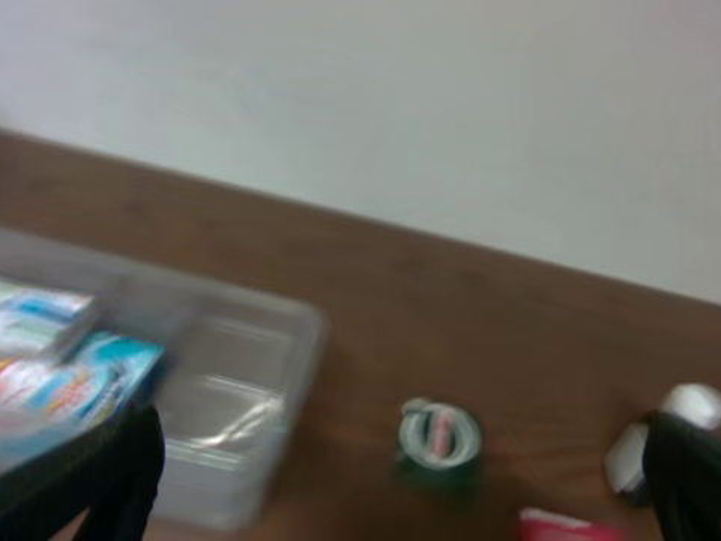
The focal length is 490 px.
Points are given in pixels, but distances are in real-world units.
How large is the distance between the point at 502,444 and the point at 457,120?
36.1 centimetres

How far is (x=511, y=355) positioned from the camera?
0.50m

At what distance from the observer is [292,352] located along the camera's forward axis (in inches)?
15.20

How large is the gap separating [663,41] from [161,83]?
1.867 feet

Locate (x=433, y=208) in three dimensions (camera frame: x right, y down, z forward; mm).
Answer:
(97, -82, 637)

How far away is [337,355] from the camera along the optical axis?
18.28 inches

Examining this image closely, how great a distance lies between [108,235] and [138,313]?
20.6cm

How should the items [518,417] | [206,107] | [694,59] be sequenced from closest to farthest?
1. [518,417]
2. [694,59]
3. [206,107]

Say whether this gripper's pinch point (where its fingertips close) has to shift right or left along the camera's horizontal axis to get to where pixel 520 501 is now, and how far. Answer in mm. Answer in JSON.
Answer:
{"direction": "right", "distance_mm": 117}

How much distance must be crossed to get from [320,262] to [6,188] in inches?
14.39

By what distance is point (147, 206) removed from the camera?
1.983ft

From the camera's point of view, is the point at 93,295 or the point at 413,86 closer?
the point at 93,295

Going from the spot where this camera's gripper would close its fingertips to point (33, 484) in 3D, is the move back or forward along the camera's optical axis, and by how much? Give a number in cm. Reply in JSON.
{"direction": "back", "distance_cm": 2.7}

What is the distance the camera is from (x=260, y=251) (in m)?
0.57

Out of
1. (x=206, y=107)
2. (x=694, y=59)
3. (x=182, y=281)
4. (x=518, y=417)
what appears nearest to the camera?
(x=182, y=281)

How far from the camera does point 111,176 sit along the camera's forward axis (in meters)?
0.65

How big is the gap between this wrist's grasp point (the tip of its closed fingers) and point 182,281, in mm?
303

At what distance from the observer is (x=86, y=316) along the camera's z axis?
1.260 ft

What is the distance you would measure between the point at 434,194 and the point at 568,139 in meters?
0.17

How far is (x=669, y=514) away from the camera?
82 millimetres

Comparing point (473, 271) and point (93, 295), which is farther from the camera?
point (473, 271)

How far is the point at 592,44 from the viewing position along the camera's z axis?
1.616 ft

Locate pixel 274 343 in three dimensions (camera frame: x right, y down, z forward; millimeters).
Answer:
(-65, 56, 382)

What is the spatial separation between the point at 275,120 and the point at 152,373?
34.5 centimetres

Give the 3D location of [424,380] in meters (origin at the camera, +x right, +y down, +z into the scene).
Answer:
(0.061, 0.104, 0.455)

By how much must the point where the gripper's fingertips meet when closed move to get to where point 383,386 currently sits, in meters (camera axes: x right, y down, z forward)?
(0.014, 0.071, 0.348)

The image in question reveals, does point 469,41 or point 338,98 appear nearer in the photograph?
point 469,41
